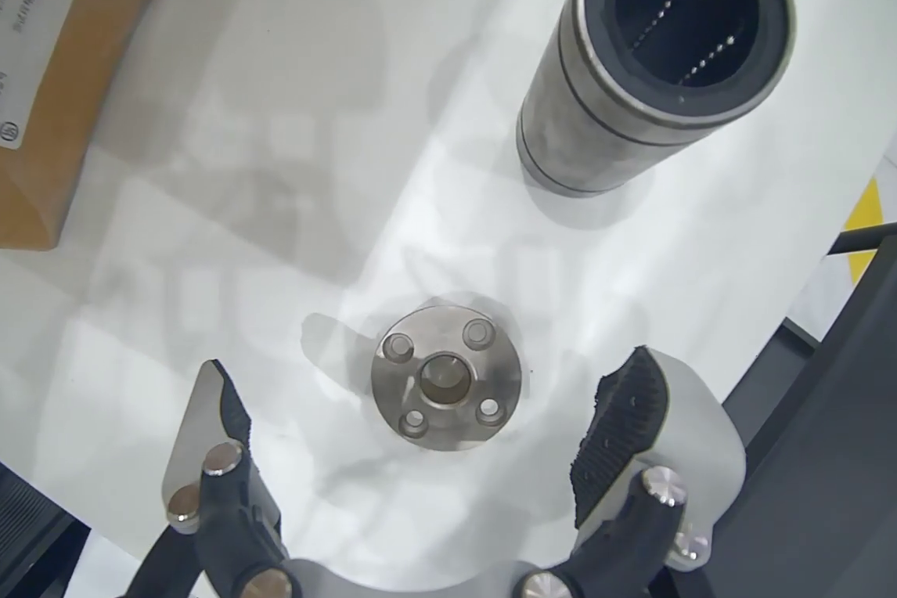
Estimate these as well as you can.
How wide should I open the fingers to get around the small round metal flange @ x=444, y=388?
5.7 cm.
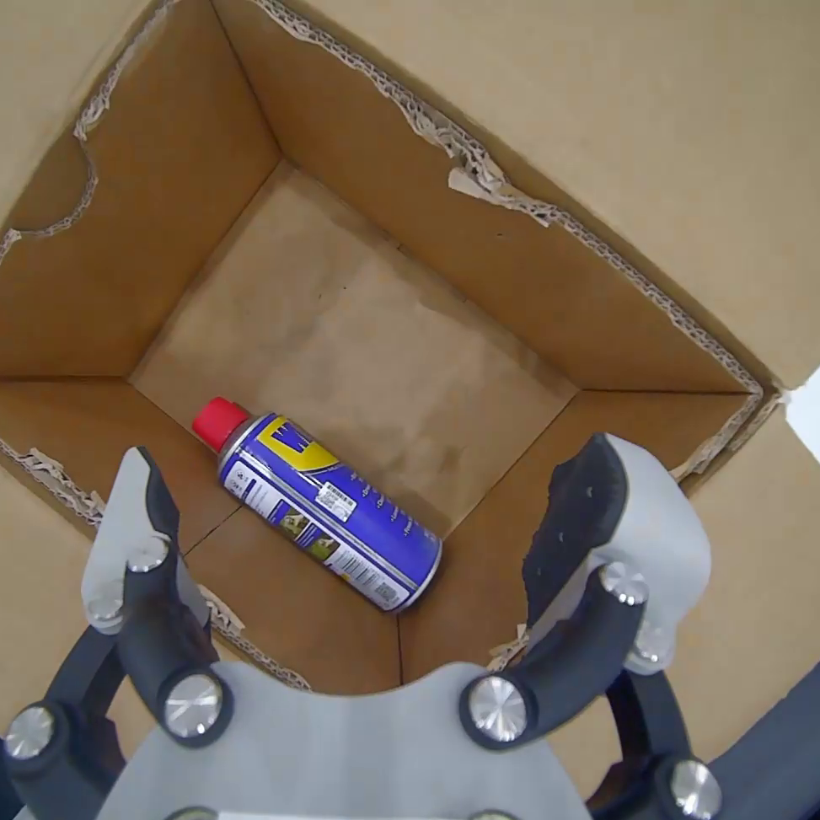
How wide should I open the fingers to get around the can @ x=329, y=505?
6.3 cm.
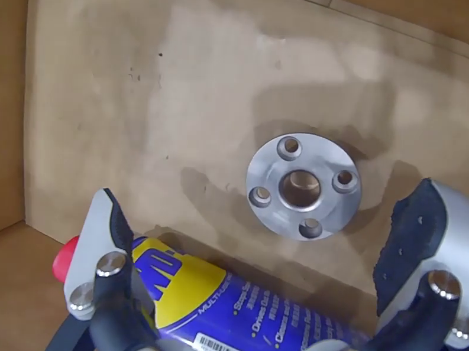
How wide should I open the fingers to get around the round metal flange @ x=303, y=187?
5.5 cm.
